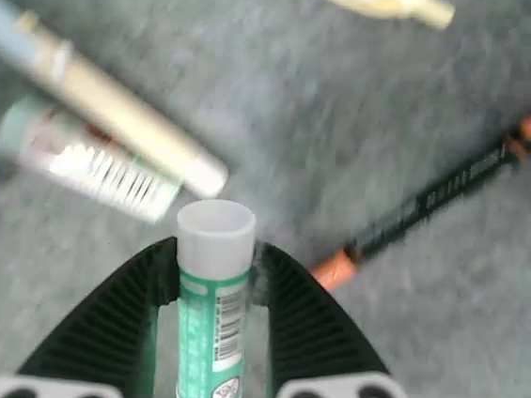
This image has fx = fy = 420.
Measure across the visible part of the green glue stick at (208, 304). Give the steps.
Physical size ≈ 2.1 cm
Edges: (177, 304), (246, 304)
Apparent size = 246 - 177 = 69 px
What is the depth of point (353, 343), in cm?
8.8
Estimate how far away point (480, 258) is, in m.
0.17
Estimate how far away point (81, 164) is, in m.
0.15
